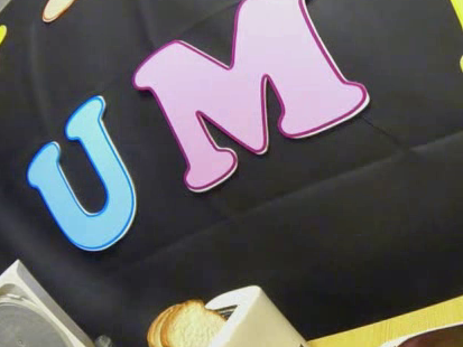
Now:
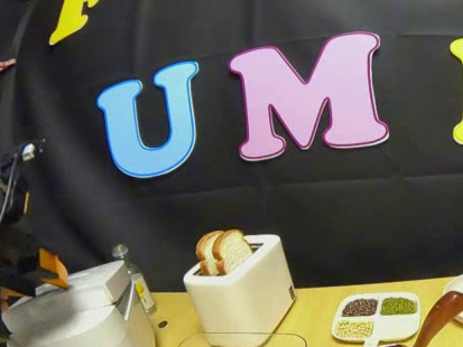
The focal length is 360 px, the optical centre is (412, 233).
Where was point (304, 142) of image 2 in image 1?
[258, 145]
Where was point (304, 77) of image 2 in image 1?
[226, 61]
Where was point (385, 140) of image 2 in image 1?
[365, 106]
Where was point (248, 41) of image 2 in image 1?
[147, 48]
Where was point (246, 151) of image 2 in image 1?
[193, 181]
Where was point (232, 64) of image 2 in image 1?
[137, 80]
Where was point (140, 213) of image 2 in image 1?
[120, 289]
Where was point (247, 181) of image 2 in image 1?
[212, 217]
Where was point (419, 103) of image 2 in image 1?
[396, 42]
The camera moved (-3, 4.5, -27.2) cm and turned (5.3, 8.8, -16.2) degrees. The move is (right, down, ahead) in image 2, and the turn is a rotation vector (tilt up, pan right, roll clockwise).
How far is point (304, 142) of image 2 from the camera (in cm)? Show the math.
Same point in image 1: (258, 145)
Lens distortion: too large to triangulate
Depth by eye ≈ 77.1 cm
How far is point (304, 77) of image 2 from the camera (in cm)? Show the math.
Same point in image 1: (226, 61)
Lens distortion: too large to triangulate
Depth by eye ≈ 72.2 cm
